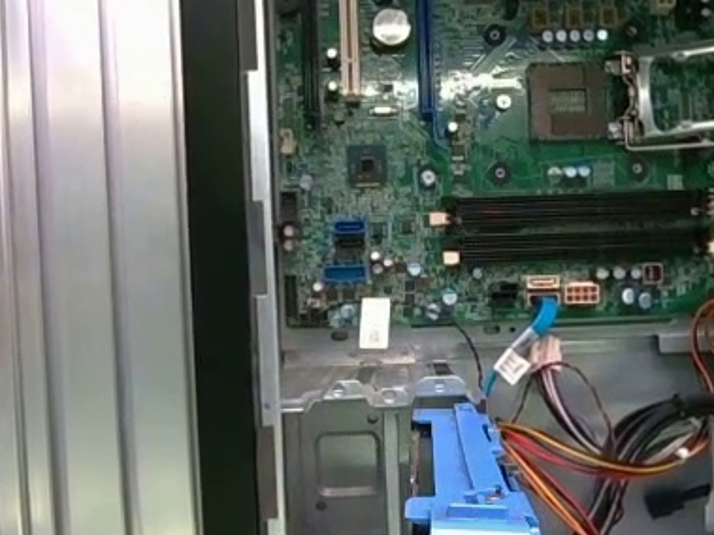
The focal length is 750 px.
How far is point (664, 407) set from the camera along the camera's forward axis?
0.358 metres

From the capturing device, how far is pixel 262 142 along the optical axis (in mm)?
258

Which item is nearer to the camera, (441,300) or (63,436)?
(441,300)

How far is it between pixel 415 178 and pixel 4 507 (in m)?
0.298

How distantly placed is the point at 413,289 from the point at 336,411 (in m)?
0.082

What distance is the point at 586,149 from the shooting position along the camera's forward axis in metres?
0.398

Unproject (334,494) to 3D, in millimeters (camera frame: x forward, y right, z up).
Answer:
(417, -12, -128)

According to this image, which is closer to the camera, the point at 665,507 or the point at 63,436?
the point at 665,507

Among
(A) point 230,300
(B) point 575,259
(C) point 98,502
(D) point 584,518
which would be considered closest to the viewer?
(A) point 230,300

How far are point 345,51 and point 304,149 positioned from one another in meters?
0.056

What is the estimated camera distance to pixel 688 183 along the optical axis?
0.394 metres

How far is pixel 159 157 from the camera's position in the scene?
432 mm

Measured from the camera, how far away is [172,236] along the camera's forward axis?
0.431 m

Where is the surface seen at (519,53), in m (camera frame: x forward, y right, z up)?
(0.400, 0.088, 0.116)

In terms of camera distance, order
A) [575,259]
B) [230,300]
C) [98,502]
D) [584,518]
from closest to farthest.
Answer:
[230,300], [584,518], [575,259], [98,502]

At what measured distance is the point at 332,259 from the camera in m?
0.404

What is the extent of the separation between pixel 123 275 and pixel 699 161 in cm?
32.7

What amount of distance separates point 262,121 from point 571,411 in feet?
0.808

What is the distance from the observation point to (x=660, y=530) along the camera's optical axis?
40.6 cm

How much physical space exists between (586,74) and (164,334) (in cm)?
27.5

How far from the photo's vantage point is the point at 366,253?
40.3 cm

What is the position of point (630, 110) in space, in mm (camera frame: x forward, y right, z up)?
(391, 147, 85)

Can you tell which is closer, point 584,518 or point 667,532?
point 584,518
